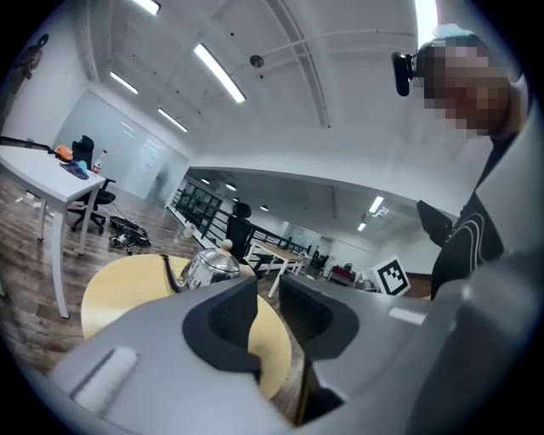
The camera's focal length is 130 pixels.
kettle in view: Yes.
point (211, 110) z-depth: 10.3 ft.
